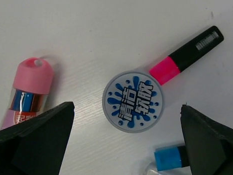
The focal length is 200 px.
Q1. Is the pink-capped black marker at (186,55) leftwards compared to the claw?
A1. no

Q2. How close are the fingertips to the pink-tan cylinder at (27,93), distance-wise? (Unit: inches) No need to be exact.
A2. Approximately 6 in.

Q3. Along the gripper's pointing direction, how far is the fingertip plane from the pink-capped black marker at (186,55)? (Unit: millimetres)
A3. Around 107 mm forward.

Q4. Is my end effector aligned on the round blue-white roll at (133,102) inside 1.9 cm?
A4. no

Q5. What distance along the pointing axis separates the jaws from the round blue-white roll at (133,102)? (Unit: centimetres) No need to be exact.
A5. Roughly 3 cm ahead of the tips.

